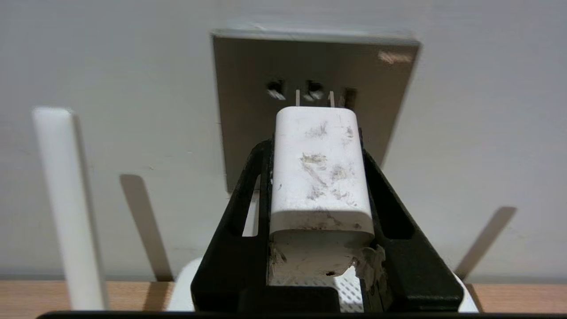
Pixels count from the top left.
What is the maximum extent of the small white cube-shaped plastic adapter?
63 millimetres
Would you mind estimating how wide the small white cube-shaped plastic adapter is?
30 millimetres
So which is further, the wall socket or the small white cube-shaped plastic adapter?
The wall socket
